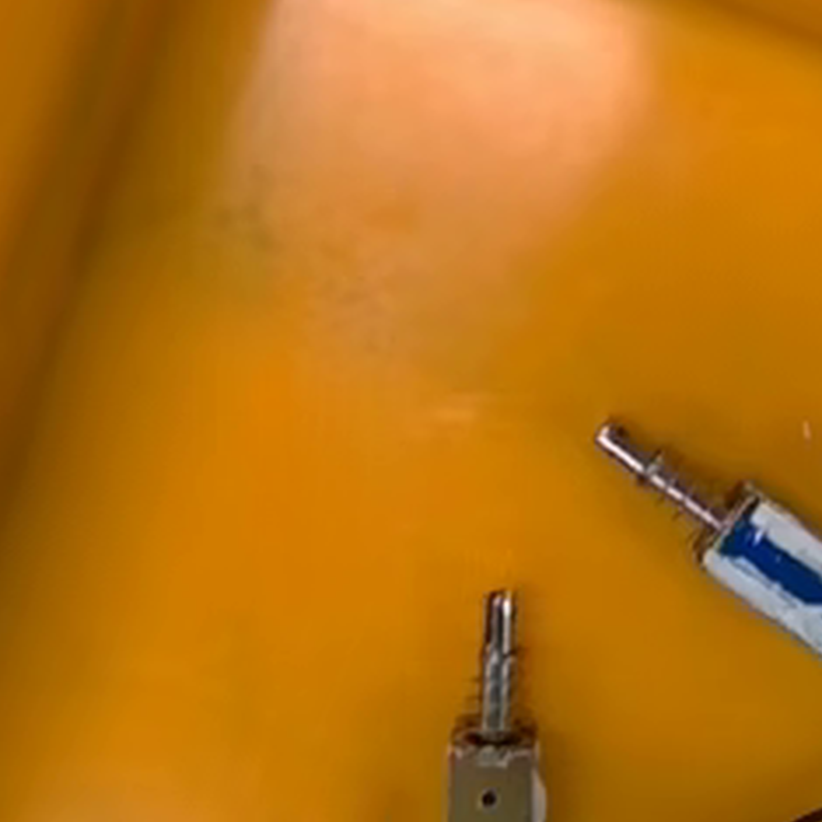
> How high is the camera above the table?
221 millimeters.
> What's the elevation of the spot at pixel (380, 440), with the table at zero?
0 millimeters.
